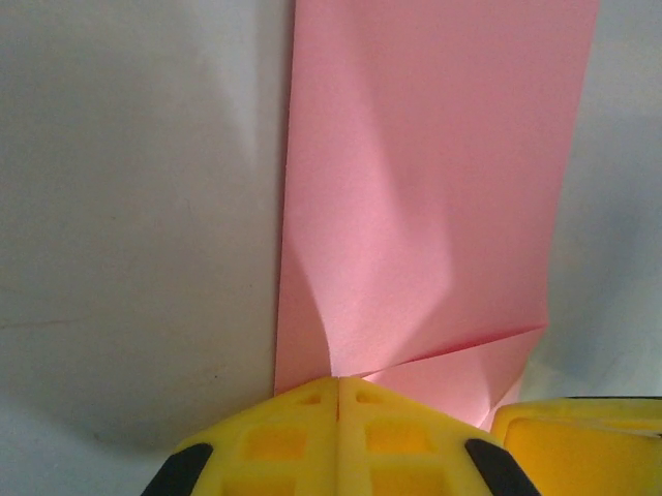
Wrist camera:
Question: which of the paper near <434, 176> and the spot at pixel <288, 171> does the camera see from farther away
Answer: the paper near <434, 176>

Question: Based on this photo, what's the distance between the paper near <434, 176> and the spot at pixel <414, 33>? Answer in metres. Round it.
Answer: 0.03 metres

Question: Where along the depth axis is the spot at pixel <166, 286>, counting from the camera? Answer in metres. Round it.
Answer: 0.07 metres

